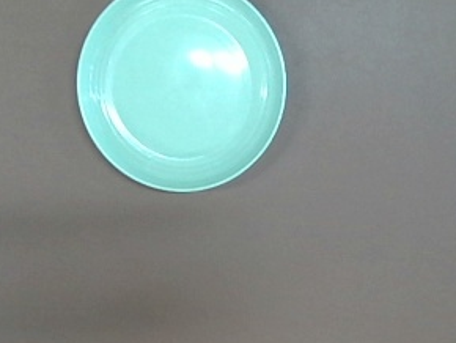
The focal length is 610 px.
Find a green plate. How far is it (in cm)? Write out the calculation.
Location: (181, 68)
Endpoints: (77, 84), (285, 84)
Size in pixels = 285 − 77 = 208 px
True size ≈ 20.2 cm
Distance from the camera = focal length × true size ÷ size in pixels = 610 × 20.2 ÷ 208 = 59.2 cm
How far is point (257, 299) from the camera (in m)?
0.650
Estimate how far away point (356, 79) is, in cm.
59.6
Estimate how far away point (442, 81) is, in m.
0.596
